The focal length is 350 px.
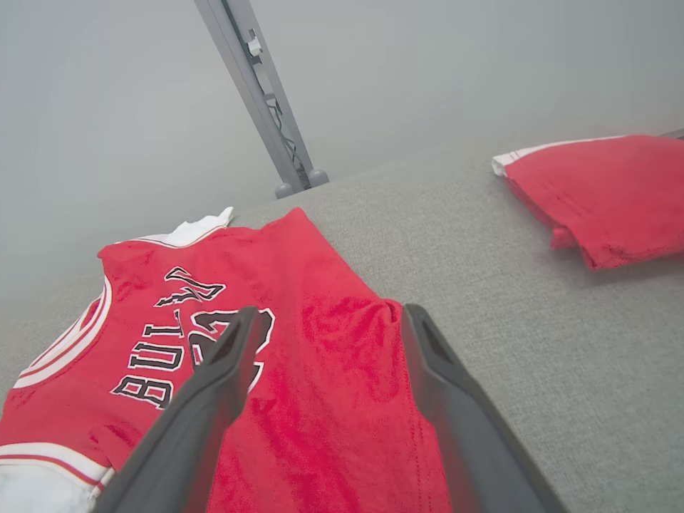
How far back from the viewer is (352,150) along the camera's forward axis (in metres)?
0.701

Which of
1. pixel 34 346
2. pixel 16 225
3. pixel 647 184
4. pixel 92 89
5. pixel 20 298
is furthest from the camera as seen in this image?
pixel 16 225

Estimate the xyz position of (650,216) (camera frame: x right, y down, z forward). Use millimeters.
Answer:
(194, -25, 224)

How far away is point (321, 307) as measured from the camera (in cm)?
24.6

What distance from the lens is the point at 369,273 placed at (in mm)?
293

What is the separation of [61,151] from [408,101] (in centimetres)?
63.6

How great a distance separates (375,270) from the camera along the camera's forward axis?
0.296m

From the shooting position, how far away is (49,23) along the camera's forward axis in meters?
0.479

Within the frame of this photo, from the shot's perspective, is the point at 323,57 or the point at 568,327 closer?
the point at 568,327

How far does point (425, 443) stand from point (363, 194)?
0.269 m

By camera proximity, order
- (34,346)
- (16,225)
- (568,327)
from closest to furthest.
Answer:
(568,327) → (34,346) → (16,225)

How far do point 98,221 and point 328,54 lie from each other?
57.0 cm

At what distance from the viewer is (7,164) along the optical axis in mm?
598

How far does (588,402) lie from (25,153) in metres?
0.852

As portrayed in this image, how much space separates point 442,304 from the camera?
0.829 feet

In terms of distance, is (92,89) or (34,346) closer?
(34,346)

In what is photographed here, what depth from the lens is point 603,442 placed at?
174mm

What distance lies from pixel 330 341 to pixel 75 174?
2.223ft

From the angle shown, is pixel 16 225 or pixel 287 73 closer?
pixel 287 73

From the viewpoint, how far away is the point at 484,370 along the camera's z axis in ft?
0.700

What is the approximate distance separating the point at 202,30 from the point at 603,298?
2.006 feet

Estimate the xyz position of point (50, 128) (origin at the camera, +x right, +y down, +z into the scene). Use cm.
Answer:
(-50.6, -22.3, 57.4)

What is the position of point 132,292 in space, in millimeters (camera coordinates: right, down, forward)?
(-220, 38, 358)
